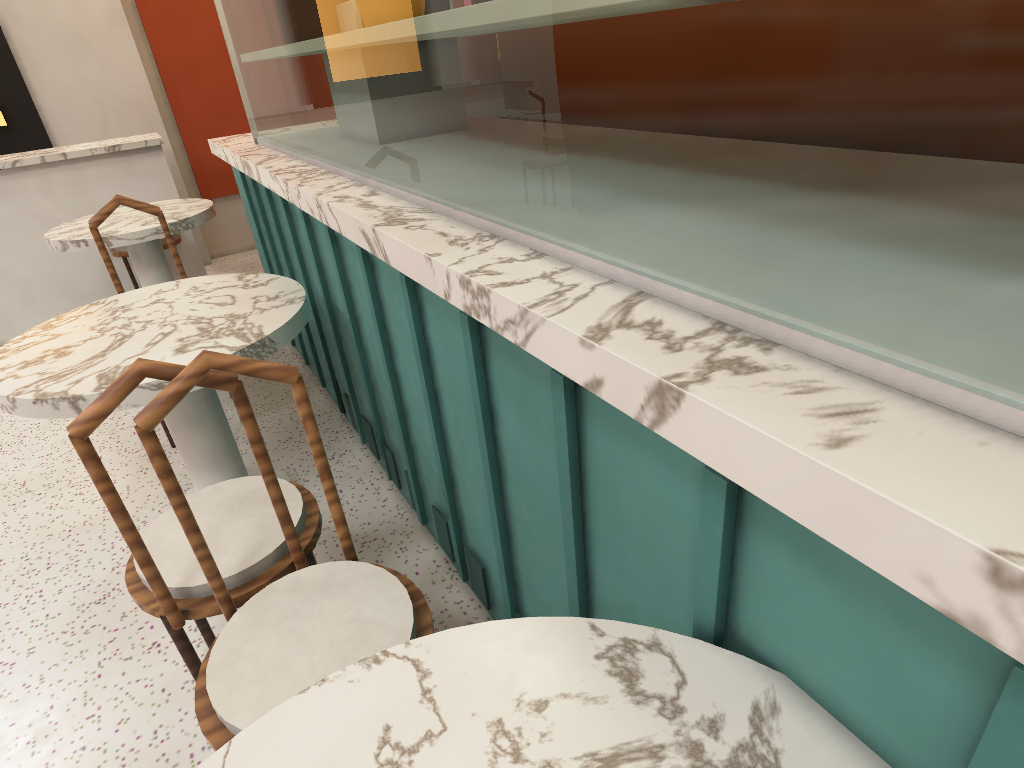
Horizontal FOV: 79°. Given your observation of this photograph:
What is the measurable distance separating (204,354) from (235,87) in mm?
4894

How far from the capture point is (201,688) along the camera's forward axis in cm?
112.2

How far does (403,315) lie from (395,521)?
36.10 inches

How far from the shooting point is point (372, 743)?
0.691 m

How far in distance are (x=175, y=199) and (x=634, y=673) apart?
13.531ft

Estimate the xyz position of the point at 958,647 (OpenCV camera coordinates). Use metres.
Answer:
(0.367, 0.216, 0.508)

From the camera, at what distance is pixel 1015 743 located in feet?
1.525

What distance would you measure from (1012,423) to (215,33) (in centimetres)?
577.5

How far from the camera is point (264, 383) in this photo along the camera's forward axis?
10.506 feet

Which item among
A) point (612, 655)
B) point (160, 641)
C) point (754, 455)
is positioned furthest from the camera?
point (160, 641)

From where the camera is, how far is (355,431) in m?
2.705

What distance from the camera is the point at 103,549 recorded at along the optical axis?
218.8 centimetres

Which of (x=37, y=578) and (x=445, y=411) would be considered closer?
(x=445, y=411)

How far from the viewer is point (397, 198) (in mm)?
1487

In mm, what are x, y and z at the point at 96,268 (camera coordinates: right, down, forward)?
(-2802, -779, 4168)

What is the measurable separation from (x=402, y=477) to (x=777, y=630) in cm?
163.1

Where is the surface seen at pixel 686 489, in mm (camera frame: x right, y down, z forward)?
(214, 129, 758)

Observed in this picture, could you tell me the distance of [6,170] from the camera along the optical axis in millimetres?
3745

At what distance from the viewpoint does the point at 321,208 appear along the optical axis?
160.1 cm

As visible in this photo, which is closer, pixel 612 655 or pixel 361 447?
pixel 612 655

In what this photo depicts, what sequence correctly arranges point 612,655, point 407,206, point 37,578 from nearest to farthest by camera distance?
point 612,655, point 407,206, point 37,578

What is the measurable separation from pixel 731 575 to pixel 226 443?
1879 millimetres
